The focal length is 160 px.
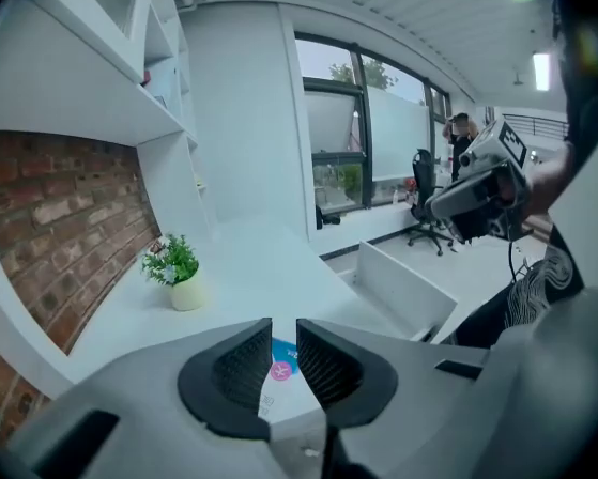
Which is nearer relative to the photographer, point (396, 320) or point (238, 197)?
point (396, 320)

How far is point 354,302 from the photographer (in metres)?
0.33

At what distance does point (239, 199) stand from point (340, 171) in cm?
127.0

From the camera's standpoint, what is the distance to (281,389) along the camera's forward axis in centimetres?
18.2

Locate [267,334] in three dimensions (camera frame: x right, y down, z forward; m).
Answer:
(-0.019, 0.062, 0.096)

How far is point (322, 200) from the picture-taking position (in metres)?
1.90

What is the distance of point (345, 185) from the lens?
195.4 cm

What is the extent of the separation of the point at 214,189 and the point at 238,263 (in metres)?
0.88

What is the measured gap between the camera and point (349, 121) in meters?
1.65

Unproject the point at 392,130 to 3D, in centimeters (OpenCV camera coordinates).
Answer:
(129.9, -147.2, 184.3)

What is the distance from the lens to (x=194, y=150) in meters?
0.72

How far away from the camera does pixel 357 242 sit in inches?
75.24

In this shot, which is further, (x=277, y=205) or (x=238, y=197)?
(x=277, y=205)

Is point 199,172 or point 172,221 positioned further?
point 199,172

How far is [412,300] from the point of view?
42.7 cm

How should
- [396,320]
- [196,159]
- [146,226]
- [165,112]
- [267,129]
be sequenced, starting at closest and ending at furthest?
[165,112]
[396,320]
[146,226]
[196,159]
[267,129]

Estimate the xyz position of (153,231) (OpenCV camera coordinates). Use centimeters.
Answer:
(-69.7, -4.1, 60.4)

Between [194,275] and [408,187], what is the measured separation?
3057 millimetres

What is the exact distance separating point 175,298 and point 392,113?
2833 mm

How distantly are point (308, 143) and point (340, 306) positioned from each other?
1358 millimetres

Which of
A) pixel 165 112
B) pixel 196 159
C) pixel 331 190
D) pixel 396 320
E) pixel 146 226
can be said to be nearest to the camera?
pixel 165 112

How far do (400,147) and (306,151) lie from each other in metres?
1.68

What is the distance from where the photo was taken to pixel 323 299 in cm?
34.5
